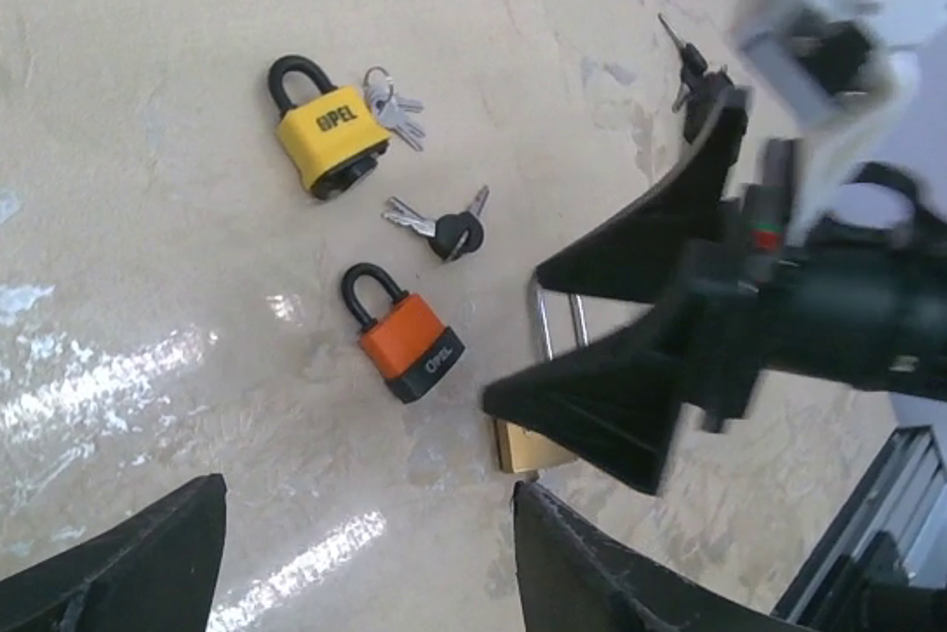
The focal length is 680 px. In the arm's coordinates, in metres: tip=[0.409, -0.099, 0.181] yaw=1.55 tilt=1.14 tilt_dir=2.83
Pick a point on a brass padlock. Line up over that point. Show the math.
Brass padlock: pixel (514, 450)
Spot straight below the gripper: (167, 512)
Gap right in the picture ≈ 0.187 m
Gap up in the picture ≈ 0.038 m
Picture right, in the arm's axes = (cos(yaw), sin(yaw)) = (cos(1.55), sin(1.55)) = (0.021, 1.000)
Picture up, in the arm's axes = (-sin(yaw), cos(yaw)) = (-1.000, 0.021)
Move = gap right * picture right + gap up * picture up = 0.187 * (0.021, 1.000) + 0.038 * (-1.000, 0.021) = (-0.034, 0.188) m
New position = tip + move = (0.409, -0.099) + (-0.034, 0.188) = (0.375, 0.089) m
Distance to move = sqrt((-0.034)^2 + 0.188^2) = 0.191 m
Already lined up (within 0.02 m)? 0.191 >= 0.02, so no
